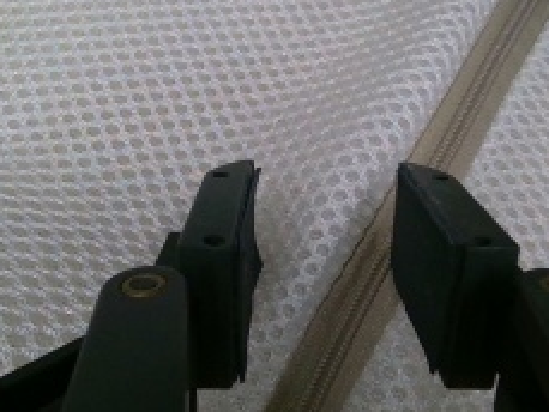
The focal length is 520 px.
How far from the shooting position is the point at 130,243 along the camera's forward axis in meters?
0.103

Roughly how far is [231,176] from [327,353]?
0.137ft

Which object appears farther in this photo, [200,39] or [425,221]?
[200,39]

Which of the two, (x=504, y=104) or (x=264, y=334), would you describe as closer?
(x=264, y=334)

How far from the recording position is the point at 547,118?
12.6cm

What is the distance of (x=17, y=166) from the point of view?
0.115m

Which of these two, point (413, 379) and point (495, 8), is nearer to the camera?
point (413, 379)

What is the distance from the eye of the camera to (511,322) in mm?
67

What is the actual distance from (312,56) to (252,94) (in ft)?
0.064

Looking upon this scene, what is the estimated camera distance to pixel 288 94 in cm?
12.8

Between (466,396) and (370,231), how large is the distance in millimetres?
36

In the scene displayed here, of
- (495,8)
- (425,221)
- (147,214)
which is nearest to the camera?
(425,221)

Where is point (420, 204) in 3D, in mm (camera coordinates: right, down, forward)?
(23, 0, 82)

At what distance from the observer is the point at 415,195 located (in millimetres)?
84

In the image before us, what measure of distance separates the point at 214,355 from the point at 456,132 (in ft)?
0.253

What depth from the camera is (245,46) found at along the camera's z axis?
5.17 inches

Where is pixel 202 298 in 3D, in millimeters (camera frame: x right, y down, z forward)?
(-10, 12, 70)

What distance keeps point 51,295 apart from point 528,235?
96 millimetres

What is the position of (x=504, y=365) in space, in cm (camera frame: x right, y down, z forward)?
(3.1, 2.2, 6.9)

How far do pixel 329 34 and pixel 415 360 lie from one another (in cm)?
8.4

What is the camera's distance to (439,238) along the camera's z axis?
0.243 feet

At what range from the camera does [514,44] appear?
0.134m

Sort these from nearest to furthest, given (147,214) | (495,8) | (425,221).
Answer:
(425,221) < (147,214) < (495,8)
